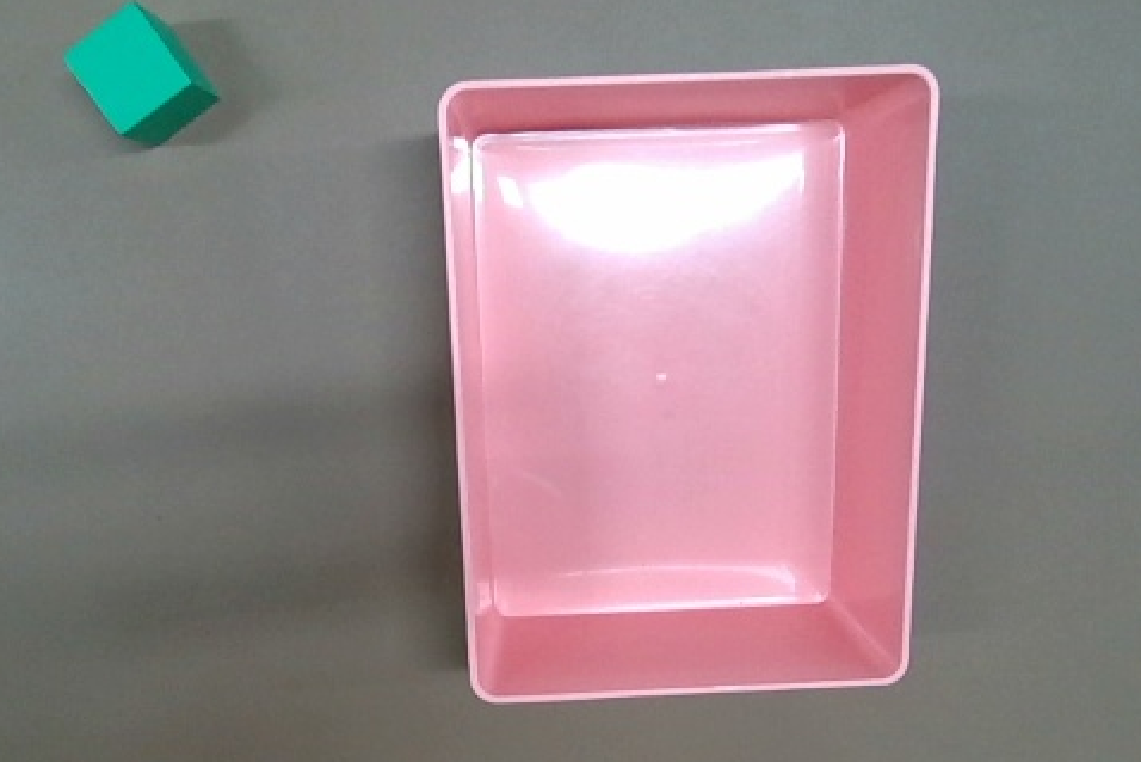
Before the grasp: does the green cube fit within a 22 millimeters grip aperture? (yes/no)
No.

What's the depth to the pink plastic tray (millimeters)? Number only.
551

